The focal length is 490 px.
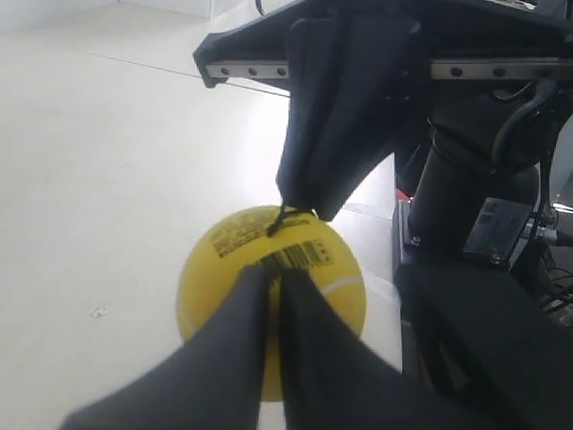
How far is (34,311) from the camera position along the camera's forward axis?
357mm

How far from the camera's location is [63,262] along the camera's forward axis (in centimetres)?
40.1

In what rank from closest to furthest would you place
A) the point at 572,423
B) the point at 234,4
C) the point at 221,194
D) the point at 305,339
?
the point at 305,339, the point at 572,423, the point at 221,194, the point at 234,4

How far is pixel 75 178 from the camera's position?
50.4 centimetres

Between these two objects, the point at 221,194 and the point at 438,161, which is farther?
the point at 221,194

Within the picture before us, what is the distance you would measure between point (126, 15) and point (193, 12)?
161mm

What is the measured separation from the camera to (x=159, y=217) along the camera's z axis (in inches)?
18.41

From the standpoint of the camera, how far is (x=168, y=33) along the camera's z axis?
993mm

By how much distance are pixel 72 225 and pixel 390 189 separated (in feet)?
1.131

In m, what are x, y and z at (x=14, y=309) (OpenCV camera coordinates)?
(-0.193, 0.067, 0.355)

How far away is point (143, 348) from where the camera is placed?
0.344 m

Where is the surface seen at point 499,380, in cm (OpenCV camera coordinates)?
(15.0, 11.6, 35.7)

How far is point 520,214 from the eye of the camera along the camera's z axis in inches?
16.94

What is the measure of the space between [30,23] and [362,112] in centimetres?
93.2

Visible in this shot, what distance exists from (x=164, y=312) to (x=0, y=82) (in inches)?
19.74

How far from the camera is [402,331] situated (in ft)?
1.332

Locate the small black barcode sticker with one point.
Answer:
(298, 256)
